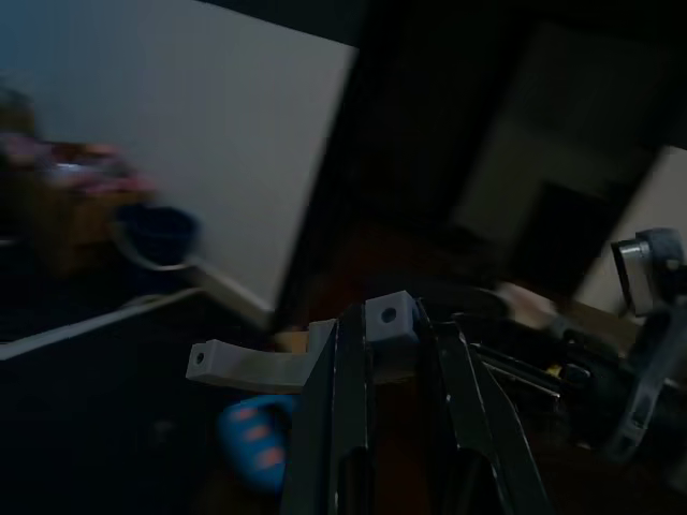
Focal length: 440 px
Operator: depth of the surface at column 333, row 459
In cm, please.
Robot: 6.6
Operator: I need to know: is the grey plastic bracket @ column 269, row 364 over 20 cm from the camera? (yes/no)
Robot: no
Operator: Given the surface at column 307, row 373 and the surface at column 421, row 289, return the one closer to the camera.
Robot: surface at column 307, row 373
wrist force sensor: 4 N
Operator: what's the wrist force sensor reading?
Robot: it's reading 4 N.
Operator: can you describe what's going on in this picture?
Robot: it's a dark, blurry view of a room, with black gripper parts and pale grey pieces in the foreground. on the left there's a dark blue bucket by a pale wall, next to some pinkish clutter. a dark doorway or opening sits behind the gripper, and there's more dark equipment on the right.
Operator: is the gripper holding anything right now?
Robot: there seems to be a pale grey piece with a small hole at the fingertips, but it's hard to tell if it's being held or is part of the gripper.
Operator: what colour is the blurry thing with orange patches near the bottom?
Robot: bright blue
Operator: Measure the grey plastic bracket @ column 269, row 364 to the surface at column 421, row 289, straight line. In cm, please.
Robot: 48.3
